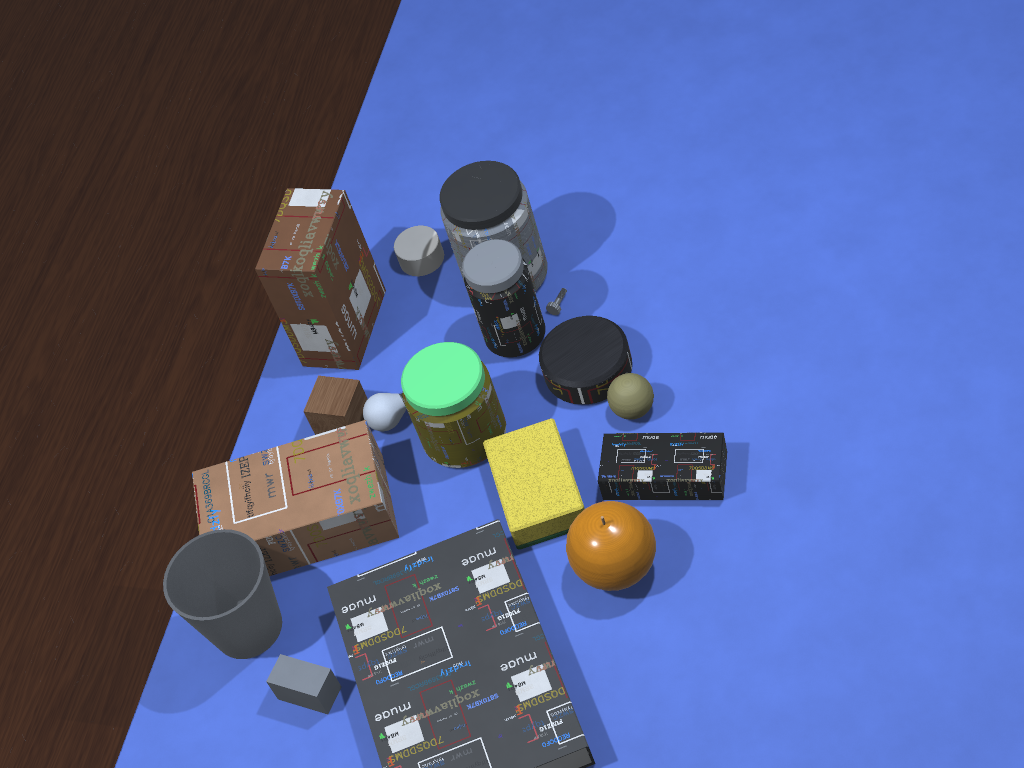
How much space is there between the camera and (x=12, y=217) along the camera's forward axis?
3091 mm

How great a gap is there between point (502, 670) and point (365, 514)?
202 millimetres

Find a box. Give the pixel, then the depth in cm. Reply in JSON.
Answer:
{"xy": [302, 498], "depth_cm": 158.1}

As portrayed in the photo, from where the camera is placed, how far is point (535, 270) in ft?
5.670

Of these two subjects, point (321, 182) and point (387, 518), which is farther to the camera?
point (321, 182)

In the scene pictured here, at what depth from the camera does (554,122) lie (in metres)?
1.890

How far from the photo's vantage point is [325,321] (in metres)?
1.682

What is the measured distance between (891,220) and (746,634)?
0.470 meters

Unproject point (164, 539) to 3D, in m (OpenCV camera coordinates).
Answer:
(-0.511, 0.229, 2.597)

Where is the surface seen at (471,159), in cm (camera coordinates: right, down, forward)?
(-4.3, -23.9, 188.2)

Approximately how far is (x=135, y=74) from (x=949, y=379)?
207.2 cm

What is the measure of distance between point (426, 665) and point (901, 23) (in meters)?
0.877

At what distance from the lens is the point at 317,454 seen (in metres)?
1.607

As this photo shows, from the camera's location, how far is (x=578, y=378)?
1.630 m

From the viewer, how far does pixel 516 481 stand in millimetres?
1577

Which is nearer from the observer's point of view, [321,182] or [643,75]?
[643,75]

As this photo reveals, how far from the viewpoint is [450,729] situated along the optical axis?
1441 millimetres

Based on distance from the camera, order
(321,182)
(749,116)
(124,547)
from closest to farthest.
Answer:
(749,116)
(124,547)
(321,182)
